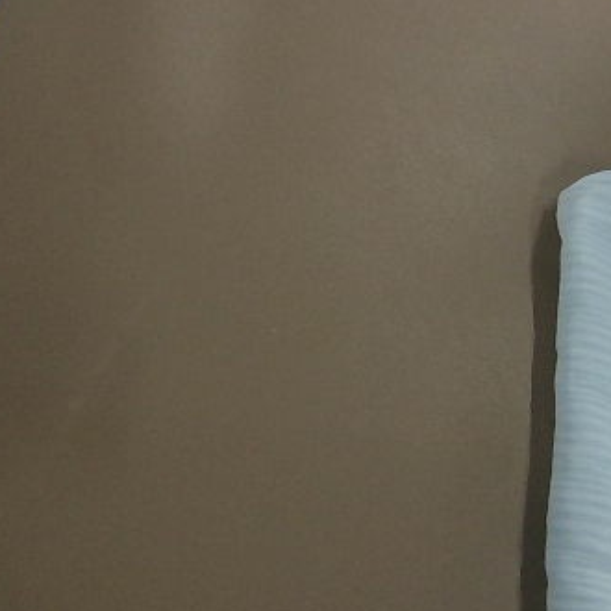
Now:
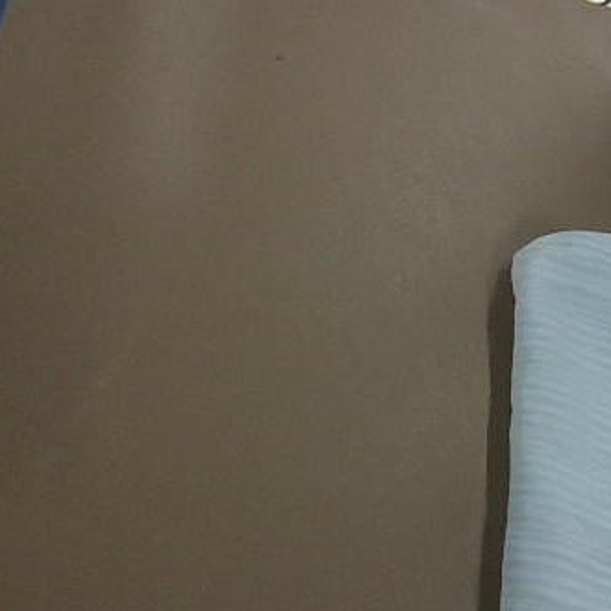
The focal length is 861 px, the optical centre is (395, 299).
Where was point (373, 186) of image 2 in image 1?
[411, 119]
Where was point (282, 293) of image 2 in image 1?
[318, 231]
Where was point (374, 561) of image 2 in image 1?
[416, 510]
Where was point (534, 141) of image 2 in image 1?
[579, 75]
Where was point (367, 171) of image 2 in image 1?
[405, 104]
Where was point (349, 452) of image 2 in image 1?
[388, 398]
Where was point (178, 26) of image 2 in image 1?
out of view
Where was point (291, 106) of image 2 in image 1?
[326, 34]
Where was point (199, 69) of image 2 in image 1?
out of view
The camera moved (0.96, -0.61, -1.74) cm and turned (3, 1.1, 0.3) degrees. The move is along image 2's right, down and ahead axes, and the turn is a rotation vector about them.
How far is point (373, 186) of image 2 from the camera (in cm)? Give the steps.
Match in image 1: (411, 119)
Lens distortion: small
With the camera's turn undone = (411, 119) rotated by (-3, -1.1, -0.3) degrees = (394, 166)
Shift in x = 394 - 373 = 21 px
Pixels from centre = 394 - 395 = -1 px
Depth = (focal length × move right - pixels from centre × move ahead) / shift = (861 × 0.96 - (-1) × (-1.74)) / 21 = (826.56 - 1.74) / 21 = 824.82 / 21 = 39.3 cm
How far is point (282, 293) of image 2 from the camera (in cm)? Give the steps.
Match in image 1: (318, 231)
Lens distortion: small
With the camera's turn undone = (318, 231) rotated by (-3, -1.1, -0.3) degrees = (301, 277)
Shift in x = 301 - 282 = 19 px
Pixels from centre = 301 - 395 = -94 px
Depth = (focal length × move right - pixels from centre × move ahead) / shift = (861 × 0.96 - (-94) × (-1.74)) / 19 = (826.56 - 163.56) / 19 = 663 / 19 = 34.9 cm
